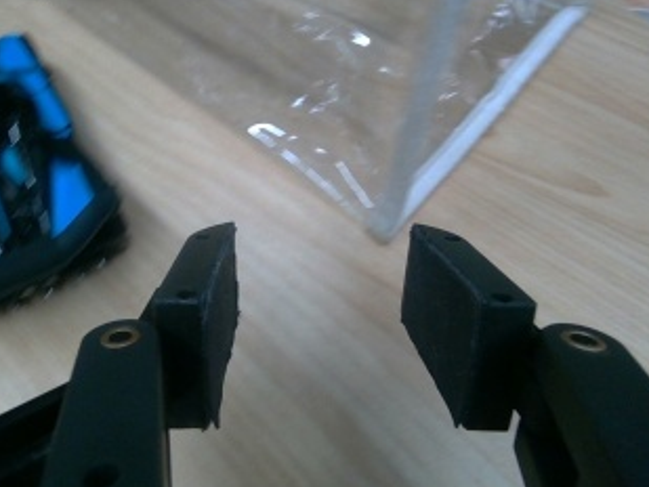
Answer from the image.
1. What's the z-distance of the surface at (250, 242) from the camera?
About 16.9 cm.
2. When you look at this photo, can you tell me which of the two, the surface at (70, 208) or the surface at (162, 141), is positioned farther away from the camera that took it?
The surface at (162, 141).
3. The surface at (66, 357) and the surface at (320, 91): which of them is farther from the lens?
The surface at (320, 91).
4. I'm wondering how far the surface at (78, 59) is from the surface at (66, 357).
About 15.5 cm.
